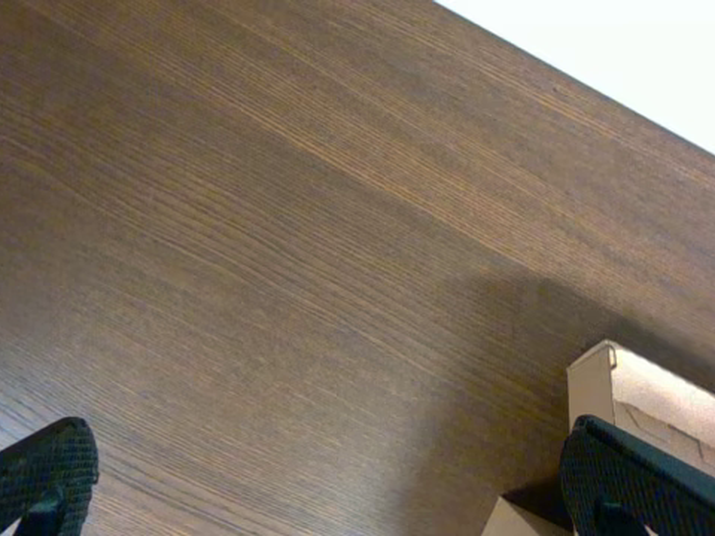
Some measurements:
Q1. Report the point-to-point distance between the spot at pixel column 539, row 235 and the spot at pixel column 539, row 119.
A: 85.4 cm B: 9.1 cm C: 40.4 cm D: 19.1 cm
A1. B

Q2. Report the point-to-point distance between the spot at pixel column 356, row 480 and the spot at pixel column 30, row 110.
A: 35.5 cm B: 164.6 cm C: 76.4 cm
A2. A

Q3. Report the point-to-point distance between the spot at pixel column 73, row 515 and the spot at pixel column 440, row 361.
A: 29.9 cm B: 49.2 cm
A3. A

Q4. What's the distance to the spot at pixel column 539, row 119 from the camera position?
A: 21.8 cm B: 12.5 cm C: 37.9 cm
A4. C

